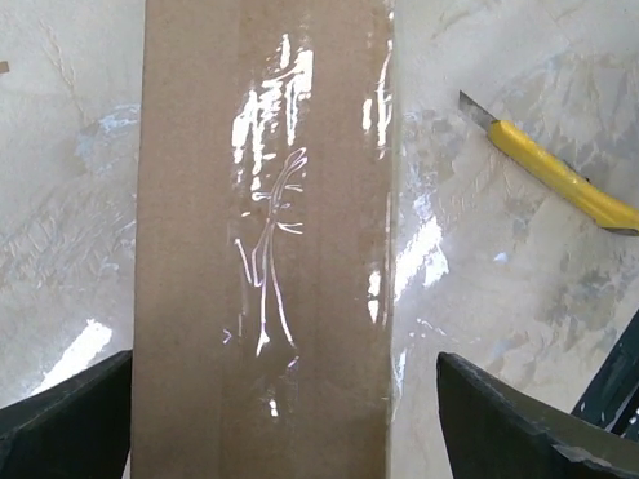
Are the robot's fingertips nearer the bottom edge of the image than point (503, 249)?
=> Yes.
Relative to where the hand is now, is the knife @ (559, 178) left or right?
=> Right.
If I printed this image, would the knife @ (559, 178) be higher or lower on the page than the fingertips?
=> Higher.
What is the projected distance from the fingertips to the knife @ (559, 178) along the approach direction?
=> 19.0cm.
